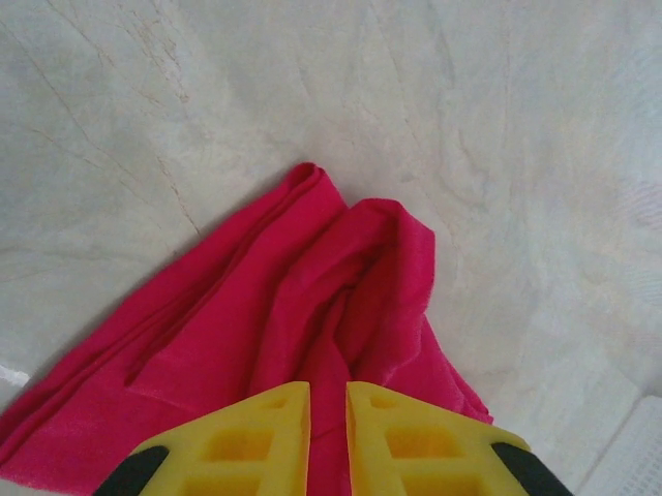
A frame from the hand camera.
Q1. Between pixel (343, 37) and pixel (511, 180), what's closest to the camera? Reply in plain English.
A1. Pixel (343, 37) is the nearer one.

Q2. Between pixel (146, 368) and pixel (511, 419), what's closest to the camera? Reply in plain English.
A2. Pixel (146, 368) is the nearer one.

Q3. Between pixel (257, 253) and pixel (483, 324), what's closest to the camera? Reply in plain English.
A3. Pixel (257, 253) is the nearer one.

Q4. Work out how far pixel (545, 437) is from the camera's viewpoint. Reply in plain English.
A4. The camera is 49.8 centimeters from pixel (545, 437).

